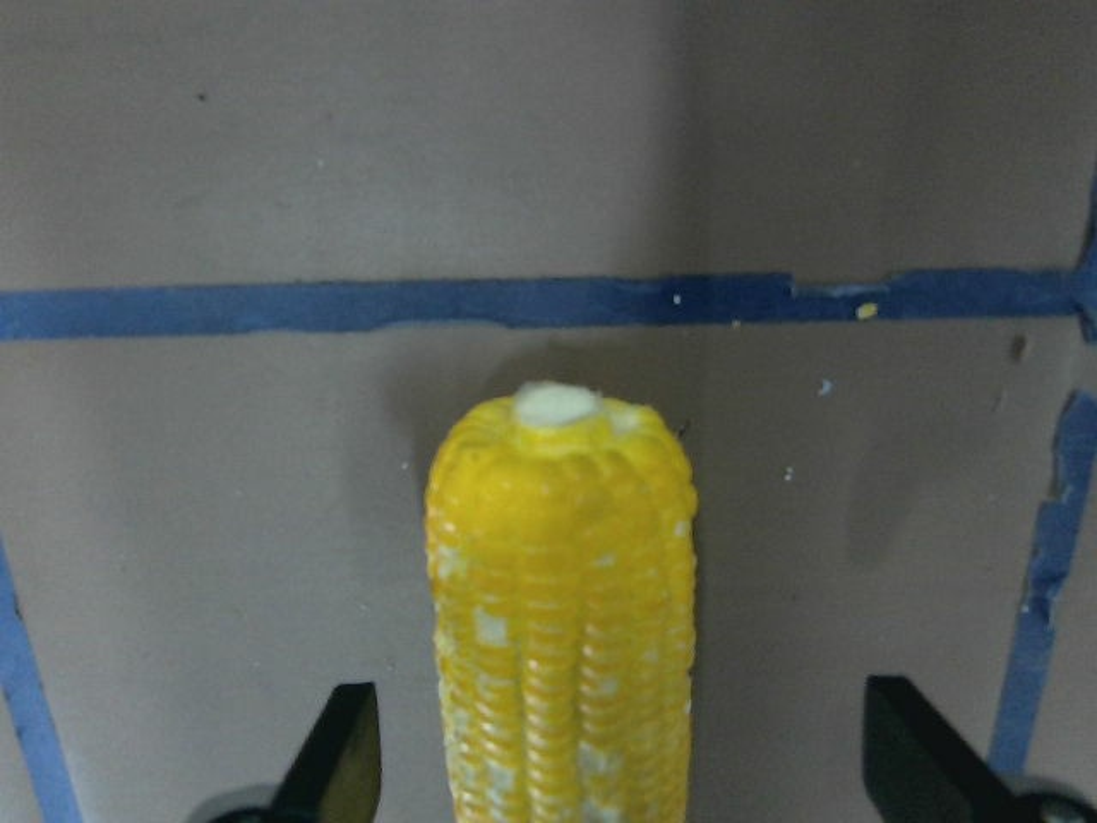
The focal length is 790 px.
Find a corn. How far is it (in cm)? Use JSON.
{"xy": [561, 498], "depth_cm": 12.4}
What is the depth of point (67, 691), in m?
0.189
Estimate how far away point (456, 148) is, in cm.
14.7
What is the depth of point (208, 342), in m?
0.159
